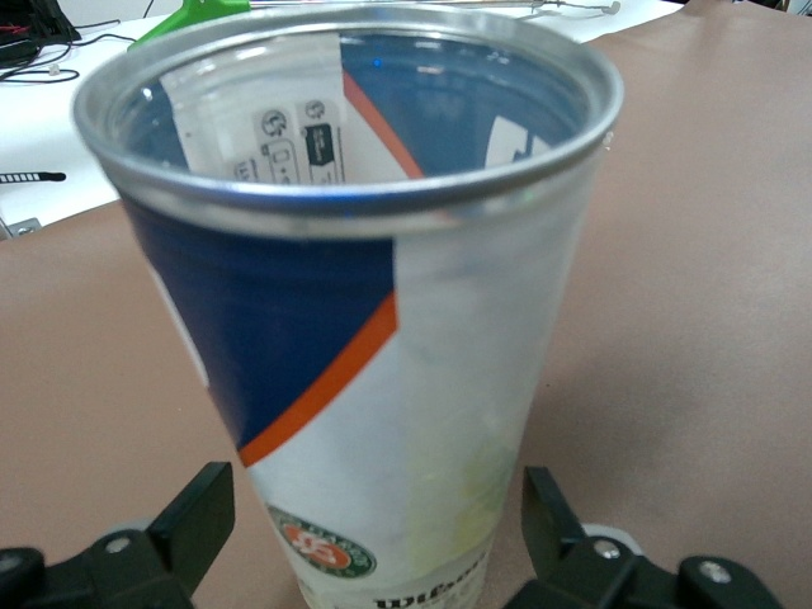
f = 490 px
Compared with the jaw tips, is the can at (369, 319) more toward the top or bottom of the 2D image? top
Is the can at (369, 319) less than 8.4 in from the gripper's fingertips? yep
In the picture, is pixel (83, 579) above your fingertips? nope
